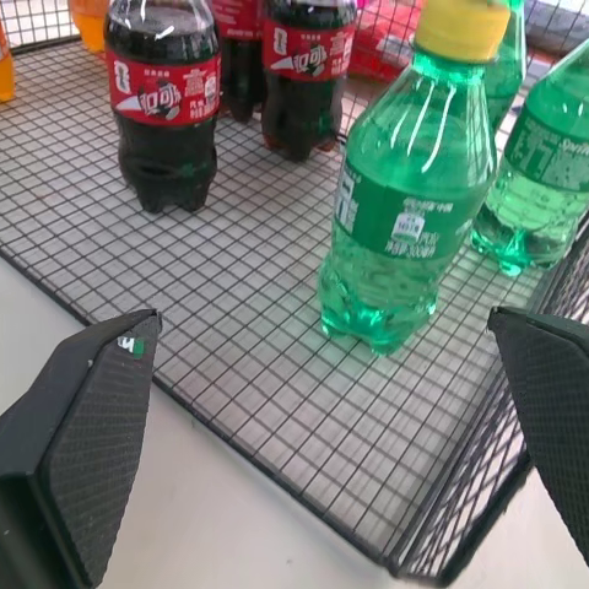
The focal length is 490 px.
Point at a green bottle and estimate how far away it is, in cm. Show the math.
Position in the image: (408, 195)
Endpoints: (345, 154), (489, 188)
Size in pixels = √((489 - 345)² + (188 - 154)²) = 148 px
True size ≈ 5.9 cm
Depth = focal length × true size / size in pixels = 490 × 5.9 / 148 = 19.5 cm
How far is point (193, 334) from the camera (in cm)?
25.9
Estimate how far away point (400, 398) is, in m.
0.251
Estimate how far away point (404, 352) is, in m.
0.271
